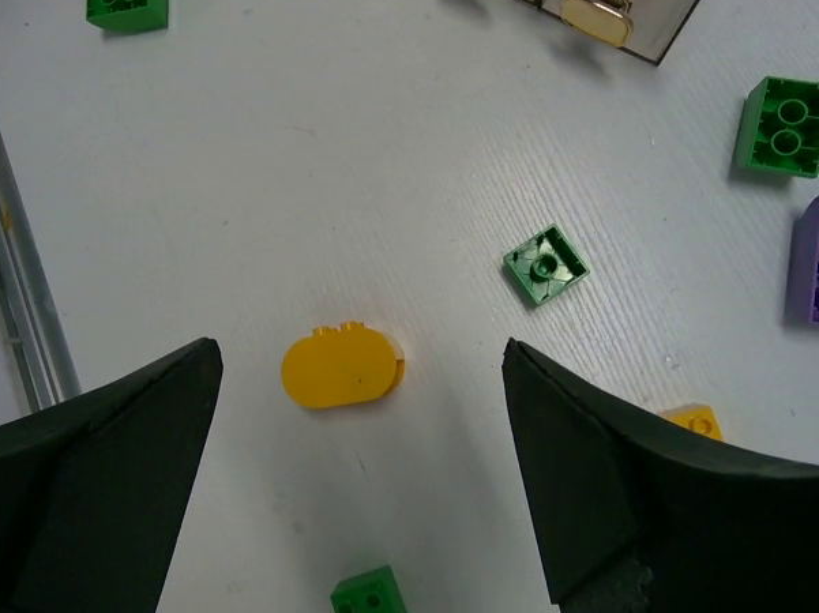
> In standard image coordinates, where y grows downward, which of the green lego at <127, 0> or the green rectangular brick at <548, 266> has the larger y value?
the green rectangular brick
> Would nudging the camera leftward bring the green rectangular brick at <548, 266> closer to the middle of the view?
no
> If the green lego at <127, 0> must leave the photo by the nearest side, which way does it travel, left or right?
left
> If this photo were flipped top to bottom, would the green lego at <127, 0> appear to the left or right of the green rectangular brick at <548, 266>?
left
